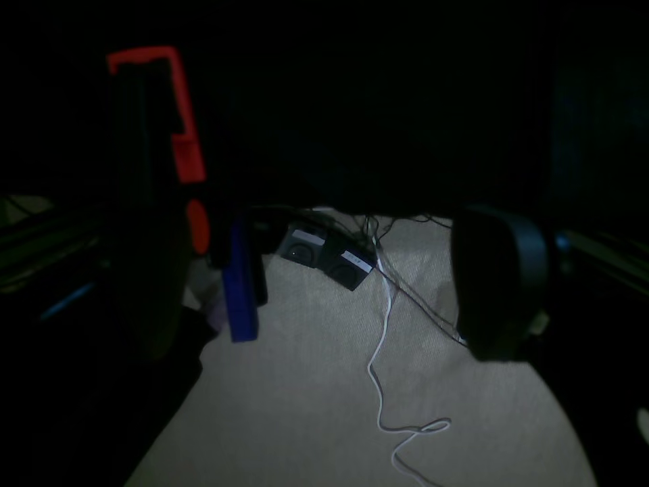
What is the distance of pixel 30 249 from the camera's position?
511 mm

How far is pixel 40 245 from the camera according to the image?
528 millimetres

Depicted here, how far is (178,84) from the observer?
15.1 centimetres

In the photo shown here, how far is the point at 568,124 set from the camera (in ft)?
0.51

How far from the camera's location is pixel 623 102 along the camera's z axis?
5.99 inches

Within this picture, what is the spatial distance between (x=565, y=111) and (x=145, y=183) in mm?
170

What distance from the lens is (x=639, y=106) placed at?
6.00 inches

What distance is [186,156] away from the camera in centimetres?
16.0

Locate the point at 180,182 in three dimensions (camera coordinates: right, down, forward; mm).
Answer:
(-62, -27, 161)

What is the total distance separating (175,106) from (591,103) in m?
0.17

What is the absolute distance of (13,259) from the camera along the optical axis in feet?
1.58

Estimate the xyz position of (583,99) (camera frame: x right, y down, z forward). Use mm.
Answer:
(109, -60, 152)

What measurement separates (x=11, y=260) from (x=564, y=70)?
61.1cm

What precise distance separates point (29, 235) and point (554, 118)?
625 millimetres

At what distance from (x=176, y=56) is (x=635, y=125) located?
0.639ft

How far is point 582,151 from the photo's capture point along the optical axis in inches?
6.23

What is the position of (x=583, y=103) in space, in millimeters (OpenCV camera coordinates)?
(109, -59, 152)

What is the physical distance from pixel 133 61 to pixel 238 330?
15.2 centimetres
